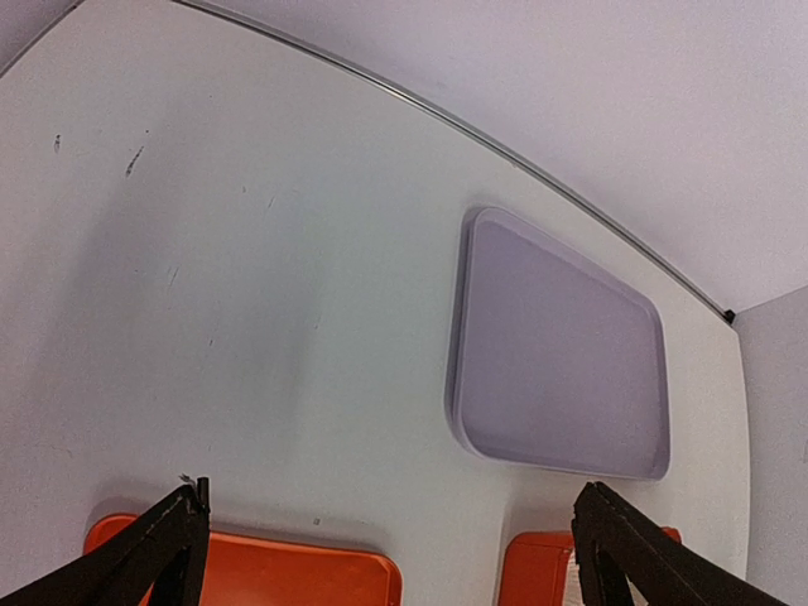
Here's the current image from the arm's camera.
**distance camera the purple tray near 562,384
(Unit: millimeters) No need to be exact.**
Around 360 millimeters.

**how much distance between gripper fingers and the orange tray near 248,571
(Unit: millimeters) No need to be exact.**
Around 167 millimeters.

**What's the horizontal offset of the purple tray near 562,384 from the tool tip in this view (millimeters)? No need to be exact.**
152 millimeters right.

